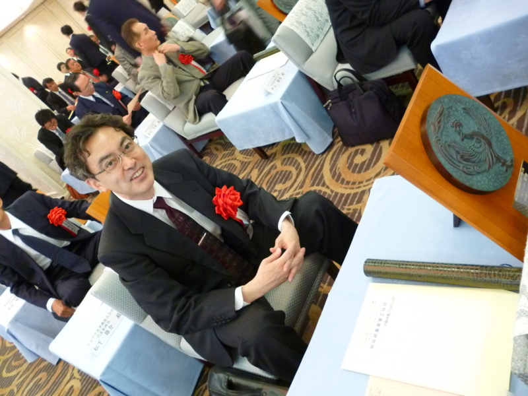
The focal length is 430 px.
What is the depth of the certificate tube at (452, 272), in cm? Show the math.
Edges: (363, 264), (521, 279)
True span ≈ 34.9 cm
Span in pixels = √((521 − 363)² + (279 − 264)²) = 159 px
Depth = focal length × true span / span in pixels = 430 × 34.9 / 159 = 94.4 cm
